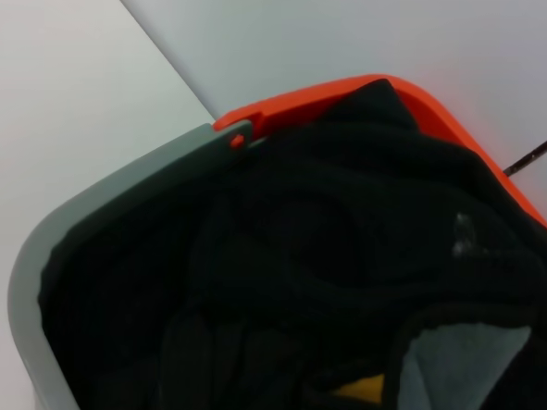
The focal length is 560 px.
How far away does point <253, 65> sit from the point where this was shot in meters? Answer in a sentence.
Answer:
By my estimate, point <253, 65> is 0.562 m from the camera.
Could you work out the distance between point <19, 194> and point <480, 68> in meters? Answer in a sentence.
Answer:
The distance from point <19, 194> to point <480, 68> is 0.396 m.
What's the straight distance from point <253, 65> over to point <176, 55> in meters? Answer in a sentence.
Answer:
The Euclidean distance from point <253, 65> to point <176, 55> measures 0.092 m.
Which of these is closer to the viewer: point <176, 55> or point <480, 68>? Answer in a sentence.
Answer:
Between point <480, 68> and point <176, 55>, the nearer to the camera turns out to be point <480, 68>.
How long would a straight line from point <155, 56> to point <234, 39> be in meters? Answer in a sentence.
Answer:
Point <155, 56> and point <234, 39> sit about 0.092 m from each other.
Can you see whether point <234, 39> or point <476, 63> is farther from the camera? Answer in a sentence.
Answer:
In terms of distance to the camera, between point <234, 39> and point <476, 63> the larger belongs to point <234, 39>.
